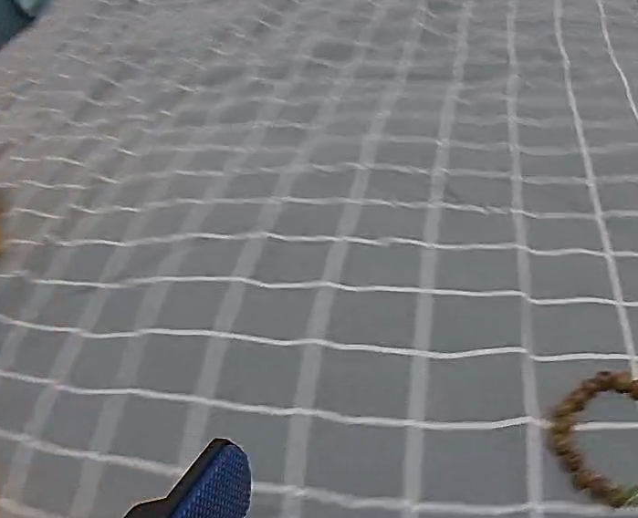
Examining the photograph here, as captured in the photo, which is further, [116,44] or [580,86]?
[116,44]

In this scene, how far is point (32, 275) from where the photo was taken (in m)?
0.352

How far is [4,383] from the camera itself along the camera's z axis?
0.286 m

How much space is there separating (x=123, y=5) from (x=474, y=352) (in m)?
0.773

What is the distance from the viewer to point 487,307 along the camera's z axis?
0.259 m

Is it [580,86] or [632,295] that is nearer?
[632,295]

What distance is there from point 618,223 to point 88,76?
595 millimetres

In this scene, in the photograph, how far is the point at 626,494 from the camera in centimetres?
17.3

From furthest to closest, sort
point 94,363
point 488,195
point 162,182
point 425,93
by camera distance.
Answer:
point 425,93 > point 162,182 > point 488,195 > point 94,363

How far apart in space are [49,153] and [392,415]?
425 millimetres

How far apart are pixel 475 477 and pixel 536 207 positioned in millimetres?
176

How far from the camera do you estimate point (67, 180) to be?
0.441 meters

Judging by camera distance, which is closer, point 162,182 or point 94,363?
point 94,363

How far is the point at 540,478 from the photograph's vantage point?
191 mm

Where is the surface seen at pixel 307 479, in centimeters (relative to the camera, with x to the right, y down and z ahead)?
(-0.8, 8.7, 21.5)

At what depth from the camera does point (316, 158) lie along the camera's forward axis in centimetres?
38.9

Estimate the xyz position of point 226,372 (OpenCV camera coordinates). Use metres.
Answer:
(-0.045, 0.052, 0.260)

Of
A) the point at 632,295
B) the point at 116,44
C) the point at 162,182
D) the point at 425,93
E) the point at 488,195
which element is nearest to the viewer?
the point at 632,295

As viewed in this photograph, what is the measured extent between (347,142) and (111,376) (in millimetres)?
226

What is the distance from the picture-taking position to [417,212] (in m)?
0.323

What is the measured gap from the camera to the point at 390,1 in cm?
59.9

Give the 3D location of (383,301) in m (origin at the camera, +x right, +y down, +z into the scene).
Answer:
(0.032, 0.021, 0.275)

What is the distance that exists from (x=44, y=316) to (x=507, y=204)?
29.2 cm
